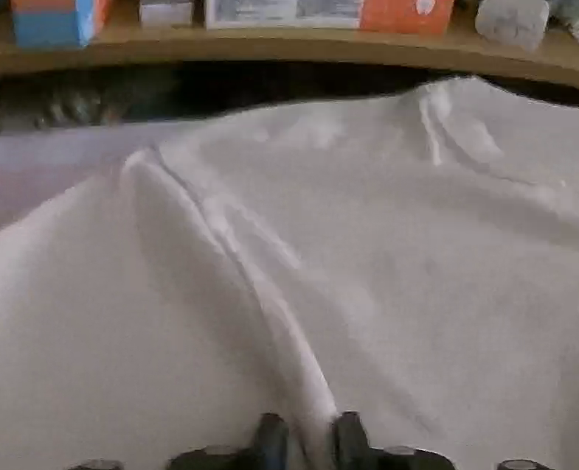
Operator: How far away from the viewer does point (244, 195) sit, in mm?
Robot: Roughly 236 millimeters.
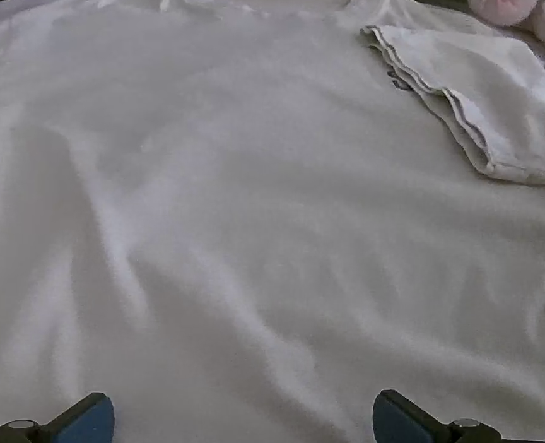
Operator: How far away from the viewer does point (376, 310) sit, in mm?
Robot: Roughly 185 millimeters.
